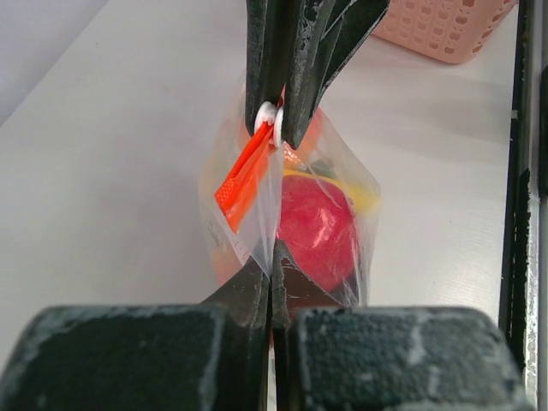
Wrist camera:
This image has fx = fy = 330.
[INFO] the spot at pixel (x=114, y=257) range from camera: 38.9 centimetres.
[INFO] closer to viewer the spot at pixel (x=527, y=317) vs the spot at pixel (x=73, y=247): The spot at pixel (x=527, y=317).
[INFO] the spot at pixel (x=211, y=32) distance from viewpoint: 55.6 centimetres.
